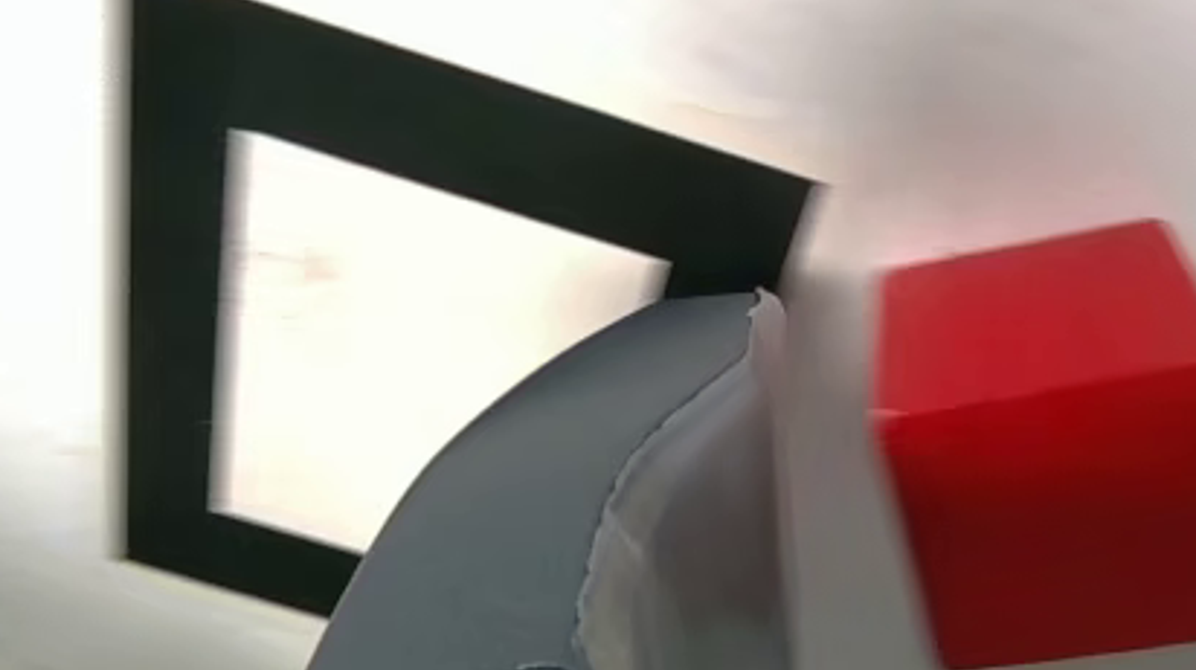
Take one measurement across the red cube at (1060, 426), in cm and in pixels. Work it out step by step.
True span ≈ 5.3 cm
Edges: (1034, 246), (1093, 654)
Span in pixels = √((1093 - 1034)² + (654 - 246)²) = 412 px
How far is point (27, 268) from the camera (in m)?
0.172
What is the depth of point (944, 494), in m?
0.127
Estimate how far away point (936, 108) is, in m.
0.148
